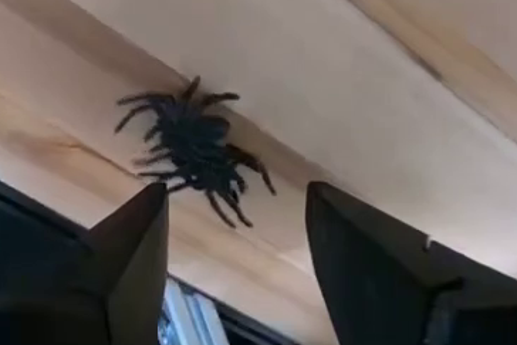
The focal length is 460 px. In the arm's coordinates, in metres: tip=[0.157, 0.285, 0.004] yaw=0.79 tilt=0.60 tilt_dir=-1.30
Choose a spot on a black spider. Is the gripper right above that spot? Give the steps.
Black spider: pixel (192, 144)
Spot straight below the gripper: (255, 171)
Offset right in the image ≈ -0.016 m
Offset up in the image ≈ 0.006 m
Image right, in the arm's axes = (cos(yaw), sin(yaw)) = (cos(0.79), sin(0.79)) = (0.704, 0.710)
Image up, in the arm's axes = (-sin(yaw), cos(yaw)) = (-0.710, 0.704)
Move = offset right * image right + offset up * image up = -0.016 * (0.704, 0.710) + 0.006 * (-0.710, 0.704) = (-0.016, -0.007) m
Target = tip + move = (0.157, 0.285) + (-0.016, -0.007) = (0.141, 0.278) m
Distance to move = sqrt((-0.016)^2 + (-0.007)^2) = 0.017 m
Lined up (within 0.02 m)? 0.017 < 0.02, so yes
